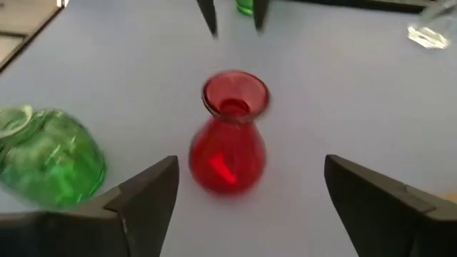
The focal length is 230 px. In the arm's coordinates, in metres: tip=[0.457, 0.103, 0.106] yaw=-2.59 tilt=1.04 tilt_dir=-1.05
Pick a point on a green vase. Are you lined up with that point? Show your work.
Green vase: at (53, 167)
Going straight down, the gripper lands at: (231, 230)
Error right in the picture ~ -0.129 m
Error up in the picture ~ 0.023 m
Picture right, in the arm's axes = (cos(yaw), sin(yaw)) = (cos(-2.59), sin(-2.59)) = (-0.852, -0.524)
Picture up, in the arm's axes = (-sin(yaw), cos(yaw)) = (0.524, -0.852)
Move = error right * picture right + error up * picture up = -0.129 * (-0.852, -0.524) + 0.023 * (0.524, -0.852) = (0.122, 0.048) m
Target = tip + move = (0.457, 0.103) + (0.122, 0.048) = (0.579, 0.151) m
Length of the move = sqrt(0.122**2 + 0.048**2) = 0.131 m
Lined up (within 0.02 m)? 0.131 >= 0.02, so no
